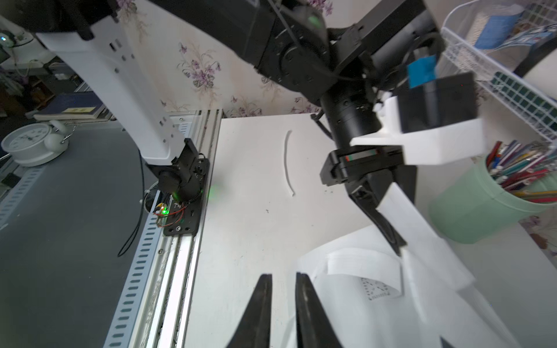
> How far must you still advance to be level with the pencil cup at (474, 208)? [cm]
Close to 22.3 centimetres.
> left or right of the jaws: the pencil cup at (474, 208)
Right for the pencil cup at (474, 208).
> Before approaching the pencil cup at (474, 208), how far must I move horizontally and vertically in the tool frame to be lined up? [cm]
Shift 34.2 centimetres right and 11.9 centimetres down.
